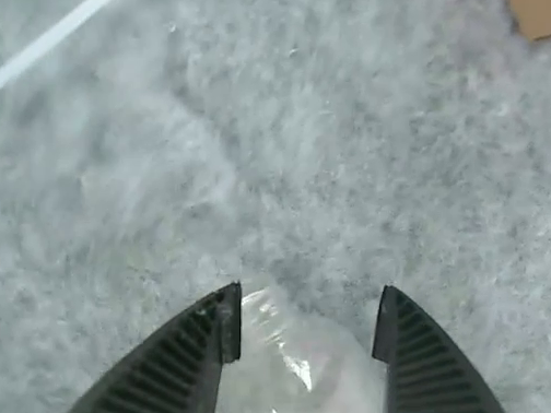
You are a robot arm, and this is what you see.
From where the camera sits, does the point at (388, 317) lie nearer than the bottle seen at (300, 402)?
yes
